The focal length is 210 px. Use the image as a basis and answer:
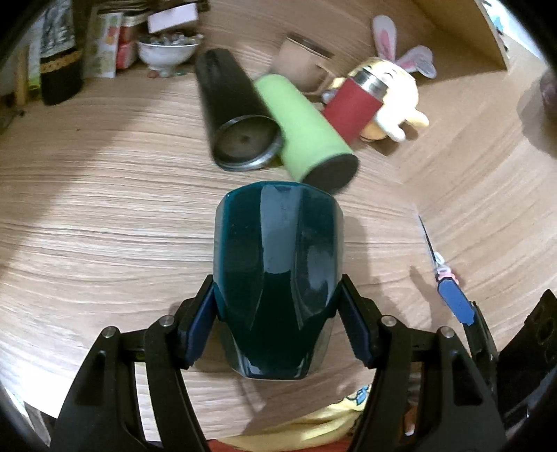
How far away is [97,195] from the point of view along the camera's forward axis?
11.8 cm

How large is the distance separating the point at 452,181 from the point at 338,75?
0.32m

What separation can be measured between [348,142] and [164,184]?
0.771 ft

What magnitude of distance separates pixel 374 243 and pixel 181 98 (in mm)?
294

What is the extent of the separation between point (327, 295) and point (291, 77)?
346 millimetres

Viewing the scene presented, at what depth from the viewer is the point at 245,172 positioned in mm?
195

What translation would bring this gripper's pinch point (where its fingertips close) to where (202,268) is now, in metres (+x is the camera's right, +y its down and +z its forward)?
(-0.050, -0.007, 0.003)

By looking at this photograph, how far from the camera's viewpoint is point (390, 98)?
11.11 inches

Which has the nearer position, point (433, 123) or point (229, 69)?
point (229, 69)

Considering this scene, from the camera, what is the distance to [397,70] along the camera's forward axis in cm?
26.8

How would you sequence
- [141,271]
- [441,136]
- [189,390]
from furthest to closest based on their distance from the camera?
1. [441,136]
2. [141,271]
3. [189,390]

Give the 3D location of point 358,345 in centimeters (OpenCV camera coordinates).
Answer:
(3.1, 4.6, 7.0)

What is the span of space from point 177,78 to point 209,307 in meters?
0.32

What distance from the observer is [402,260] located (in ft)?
0.79

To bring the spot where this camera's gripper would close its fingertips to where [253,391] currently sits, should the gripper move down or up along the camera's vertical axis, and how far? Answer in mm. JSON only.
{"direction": "down", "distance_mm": 69}

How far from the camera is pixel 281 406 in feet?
0.34

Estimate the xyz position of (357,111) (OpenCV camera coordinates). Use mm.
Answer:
(95, -139, 221)

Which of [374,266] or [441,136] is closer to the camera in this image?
[374,266]

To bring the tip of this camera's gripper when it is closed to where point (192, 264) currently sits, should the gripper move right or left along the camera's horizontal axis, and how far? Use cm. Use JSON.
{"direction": "left", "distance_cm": 5.6}

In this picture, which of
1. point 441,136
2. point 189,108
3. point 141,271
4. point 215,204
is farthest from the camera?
point 441,136

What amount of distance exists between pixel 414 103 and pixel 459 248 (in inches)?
10.67

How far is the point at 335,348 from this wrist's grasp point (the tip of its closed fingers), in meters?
0.08

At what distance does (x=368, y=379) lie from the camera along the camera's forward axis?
13.8 centimetres

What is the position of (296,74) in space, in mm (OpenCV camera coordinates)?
(30, -249, 288)

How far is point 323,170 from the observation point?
17.6cm

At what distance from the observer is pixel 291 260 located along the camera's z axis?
8.6cm

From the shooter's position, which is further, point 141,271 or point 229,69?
point 229,69
